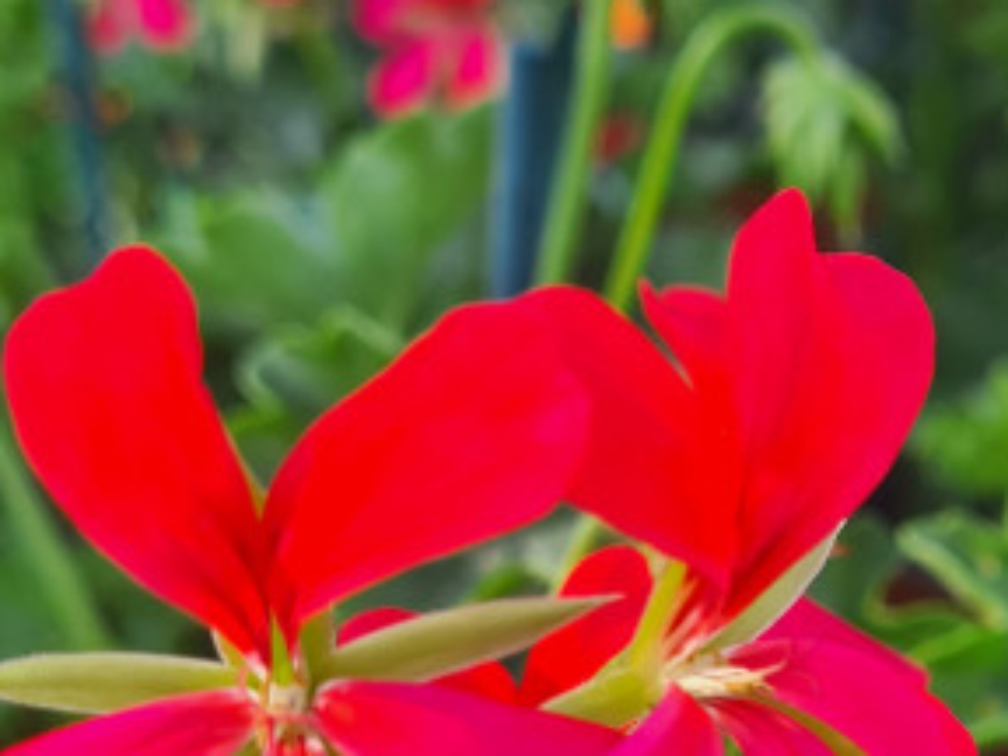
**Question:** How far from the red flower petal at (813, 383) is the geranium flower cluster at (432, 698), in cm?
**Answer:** 3.0 cm.

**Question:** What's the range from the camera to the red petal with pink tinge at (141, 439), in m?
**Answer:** 0.174 m.

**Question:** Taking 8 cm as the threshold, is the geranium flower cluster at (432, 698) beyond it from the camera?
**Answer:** Yes.

